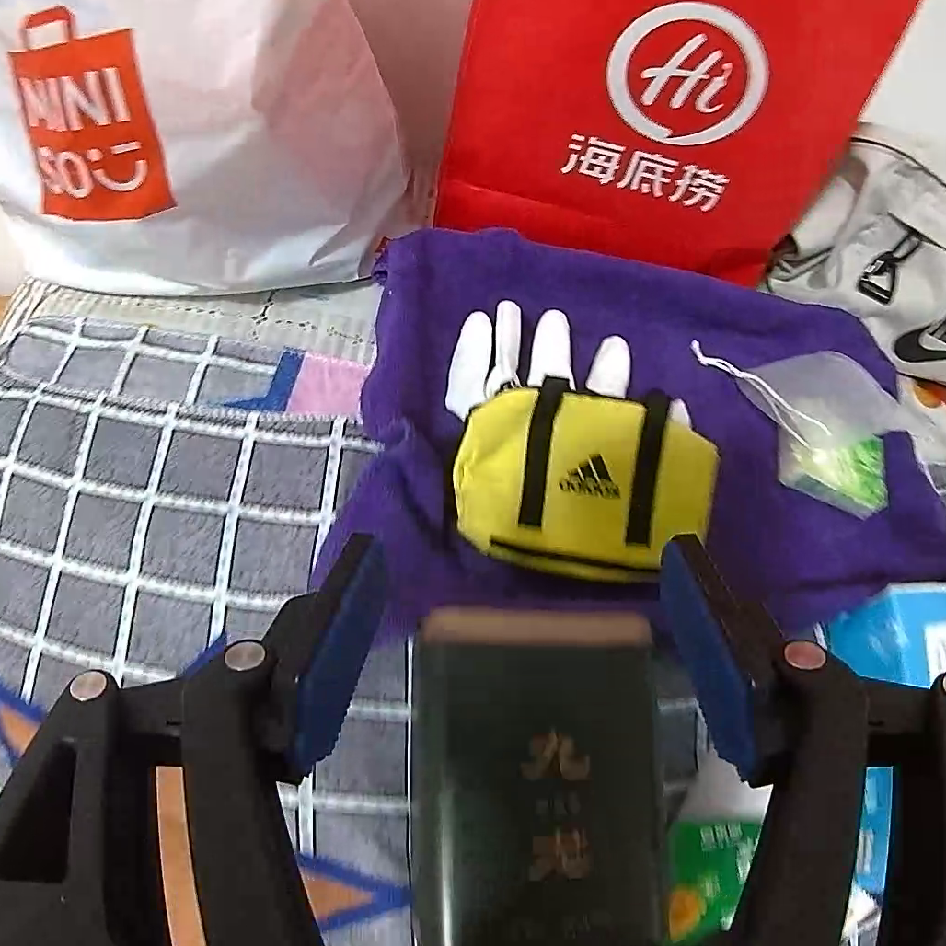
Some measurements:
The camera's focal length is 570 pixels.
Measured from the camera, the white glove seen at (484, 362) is 0.283 m away.
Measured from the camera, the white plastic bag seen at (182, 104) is 0.161 m away.
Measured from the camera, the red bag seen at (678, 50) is 0.237 m away.
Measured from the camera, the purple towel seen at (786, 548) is 0.285 m away.
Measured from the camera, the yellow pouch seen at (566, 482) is 0.241 m away.
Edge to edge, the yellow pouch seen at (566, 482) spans 0.107 m.
